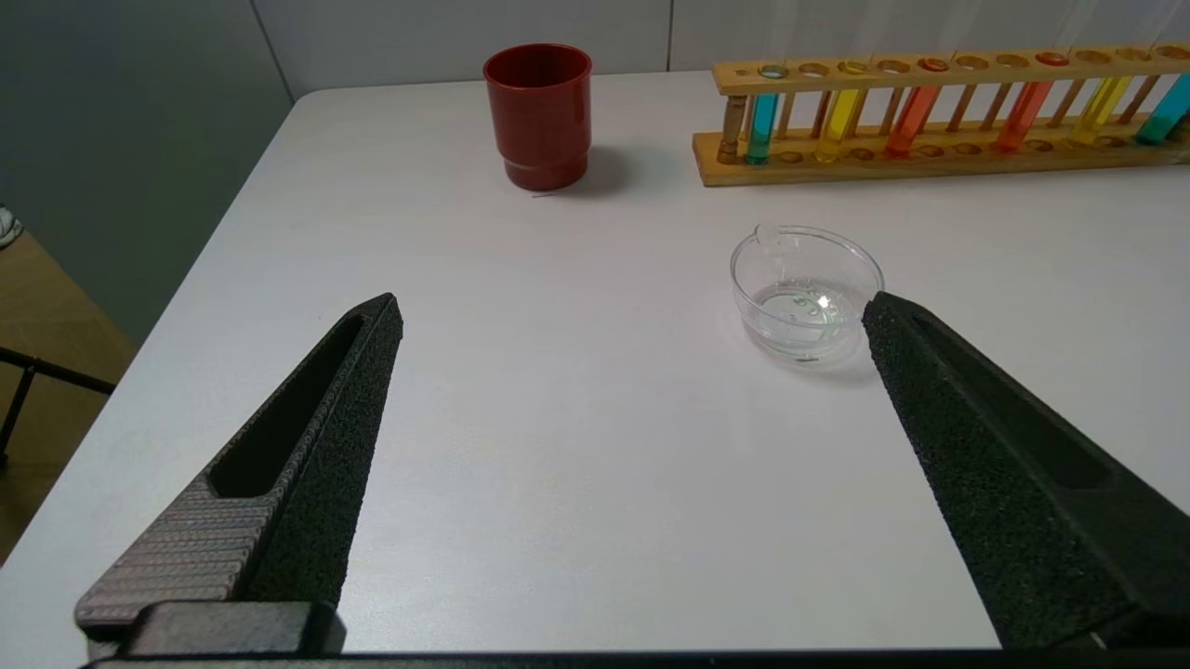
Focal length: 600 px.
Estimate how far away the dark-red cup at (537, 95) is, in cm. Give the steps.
Real size ~ 11.6 cm
Endpoints: (537, 44), (537, 190)
Size in the image = 190 - 44 = 146 px
Depth = focal length * real size / size in the image = 600 * 11.6 / 146 = 47.7 cm
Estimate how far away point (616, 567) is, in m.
0.28
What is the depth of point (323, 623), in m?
0.06
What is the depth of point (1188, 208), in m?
0.45
